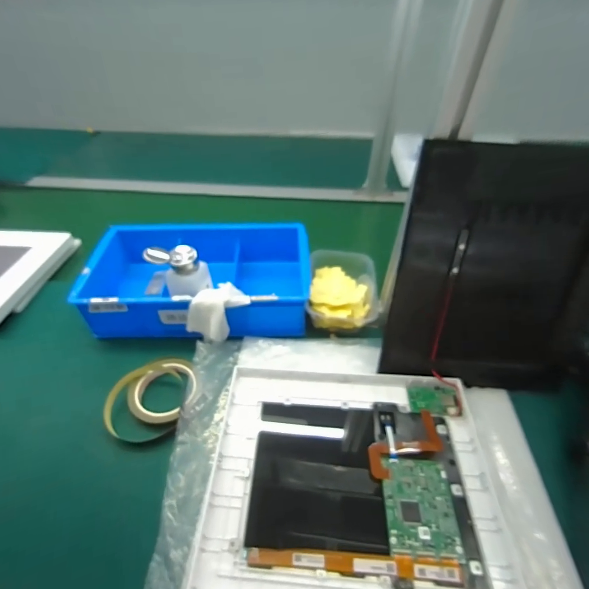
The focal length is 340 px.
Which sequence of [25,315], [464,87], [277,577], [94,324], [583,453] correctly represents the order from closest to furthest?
[277,577] < [464,87] < [583,453] < [94,324] < [25,315]

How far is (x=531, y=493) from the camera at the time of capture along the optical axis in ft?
1.19

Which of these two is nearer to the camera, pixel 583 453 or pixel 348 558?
pixel 348 558

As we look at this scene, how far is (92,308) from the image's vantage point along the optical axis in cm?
47.1

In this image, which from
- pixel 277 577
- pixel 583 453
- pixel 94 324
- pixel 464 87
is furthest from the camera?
pixel 94 324

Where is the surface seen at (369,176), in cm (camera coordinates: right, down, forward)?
(17.6, -27.6, 84.8)

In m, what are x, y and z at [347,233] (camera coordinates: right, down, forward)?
(0.136, -0.154, 0.916)

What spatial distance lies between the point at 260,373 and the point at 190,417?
107 millimetres

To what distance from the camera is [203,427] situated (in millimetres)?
419

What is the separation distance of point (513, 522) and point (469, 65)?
0.44 m

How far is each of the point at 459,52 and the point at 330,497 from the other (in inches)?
51.41

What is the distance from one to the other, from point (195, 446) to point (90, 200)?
1.01 metres

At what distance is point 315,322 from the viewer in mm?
533

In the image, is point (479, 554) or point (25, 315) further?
point (25, 315)

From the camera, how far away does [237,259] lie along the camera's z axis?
24.30 inches

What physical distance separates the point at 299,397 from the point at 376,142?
2.035ft

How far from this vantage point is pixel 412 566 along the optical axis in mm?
310

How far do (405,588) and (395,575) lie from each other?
12 mm

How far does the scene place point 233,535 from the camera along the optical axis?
0.33 metres

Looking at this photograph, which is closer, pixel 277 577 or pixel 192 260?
pixel 277 577

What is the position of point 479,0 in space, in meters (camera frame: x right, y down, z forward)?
(0.148, -0.235, 0.302)

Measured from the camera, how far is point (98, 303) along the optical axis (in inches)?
18.45

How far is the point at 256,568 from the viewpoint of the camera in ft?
1.02
